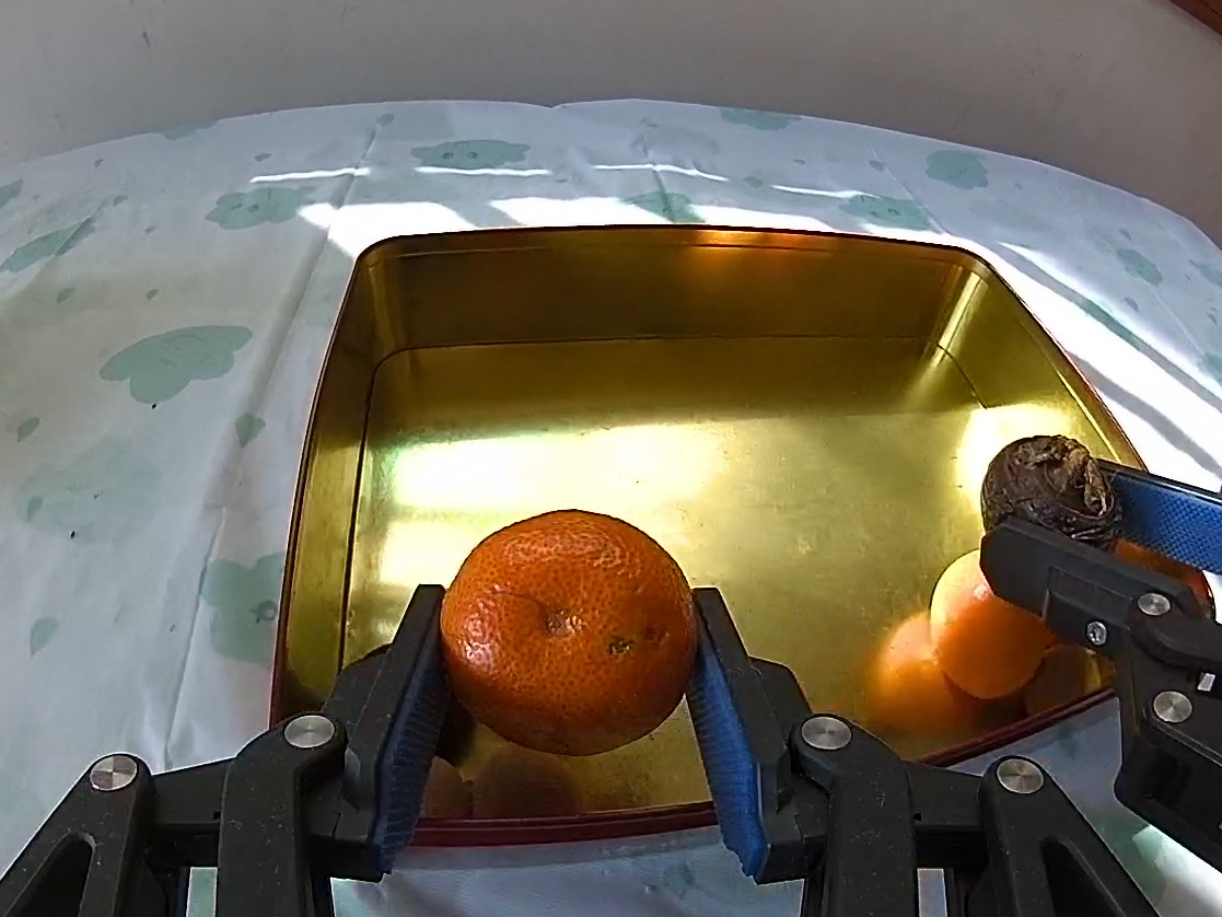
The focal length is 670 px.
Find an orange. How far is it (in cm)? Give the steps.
Location: (570, 613)
Edges: (442, 647), (694, 619)
Span in the image = √((694 - 442)² + (647 - 619)²) = 254 px
Actual span ≈ 3.9 cm
Distance from the camera = focal length · actual span / span in the image = 670 · 3.9 / 254 = 10.3 cm
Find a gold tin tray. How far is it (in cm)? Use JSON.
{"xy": [794, 405], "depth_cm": 23.2}
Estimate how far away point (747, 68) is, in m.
0.52
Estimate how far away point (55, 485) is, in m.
0.19
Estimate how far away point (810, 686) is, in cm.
16.0
